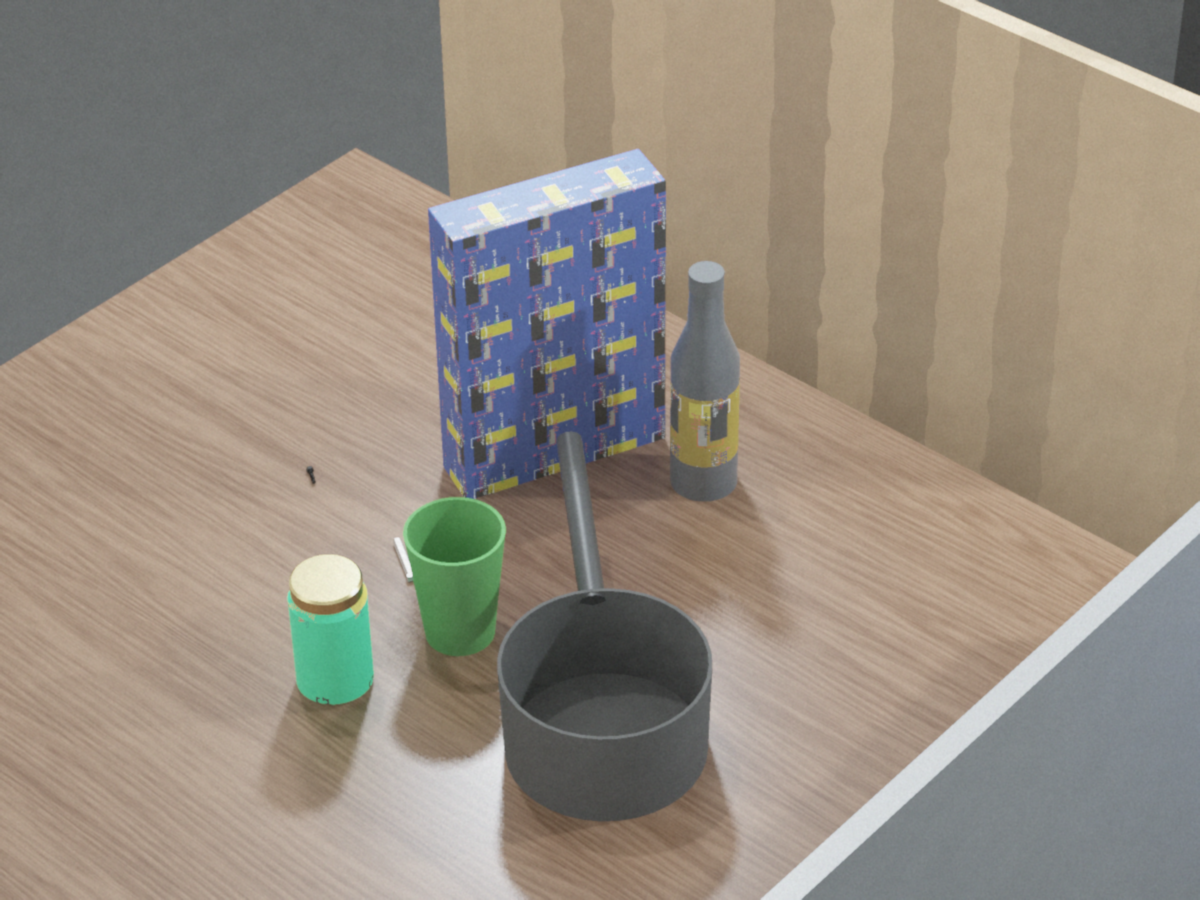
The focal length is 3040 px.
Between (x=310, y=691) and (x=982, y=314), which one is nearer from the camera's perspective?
(x=310, y=691)

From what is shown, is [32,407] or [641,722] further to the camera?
[32,407]

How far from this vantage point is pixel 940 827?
2158mm

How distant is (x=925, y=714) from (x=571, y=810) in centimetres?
30.9

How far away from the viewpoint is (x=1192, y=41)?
3974 mm

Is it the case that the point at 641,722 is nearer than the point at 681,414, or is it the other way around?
the point at 641,722

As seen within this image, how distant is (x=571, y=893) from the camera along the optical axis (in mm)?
2338

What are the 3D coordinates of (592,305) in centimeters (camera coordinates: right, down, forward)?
(-0.6, -12.4, 261.4)

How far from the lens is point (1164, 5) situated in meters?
4.48

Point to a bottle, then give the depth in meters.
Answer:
(704, 394), 2.605 meters

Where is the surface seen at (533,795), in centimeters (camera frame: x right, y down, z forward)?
(-5.3, 27.4, 240.9)

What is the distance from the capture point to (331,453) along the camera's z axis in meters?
2.74

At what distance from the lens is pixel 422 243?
2.98 metres

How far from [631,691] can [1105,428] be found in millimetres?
562

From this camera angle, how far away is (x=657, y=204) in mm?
2578

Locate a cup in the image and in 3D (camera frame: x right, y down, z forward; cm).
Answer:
(456, 571), at (-11.6, 9.8, 246.1)

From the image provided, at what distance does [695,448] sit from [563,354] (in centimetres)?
14.1

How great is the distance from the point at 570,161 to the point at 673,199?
0.458ft

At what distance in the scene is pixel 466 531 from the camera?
8.313 feet
